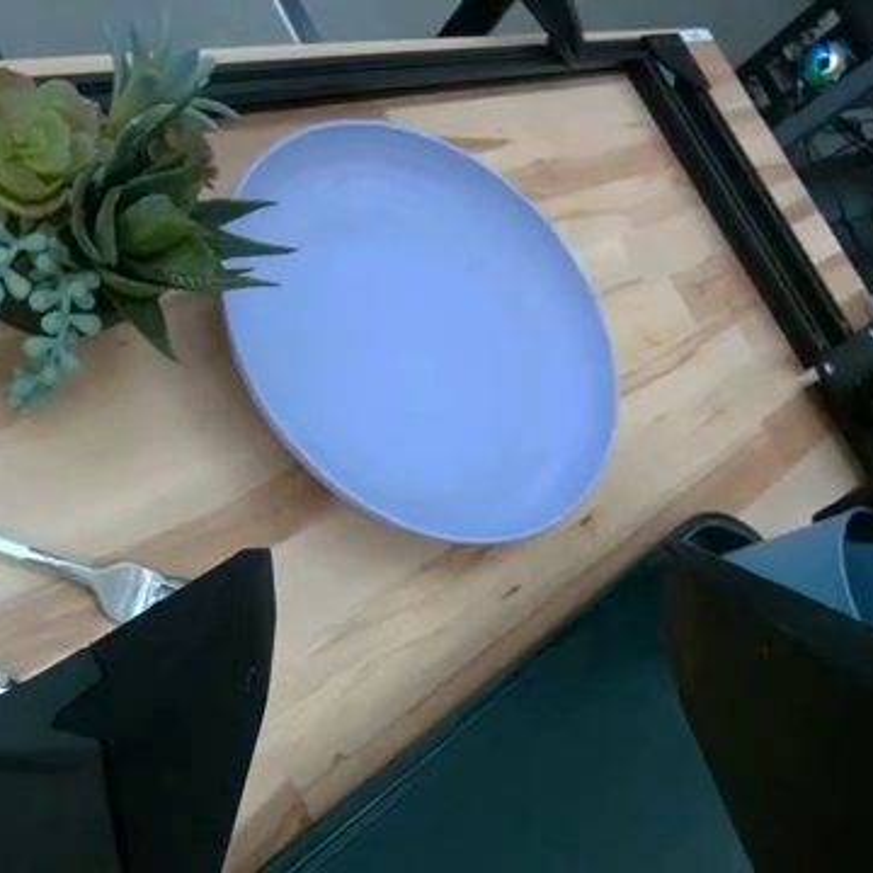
> How far from the tips of my gripper is the fork @ (107,578)?
A. 118 millimeters
B. 251 millimeters
B
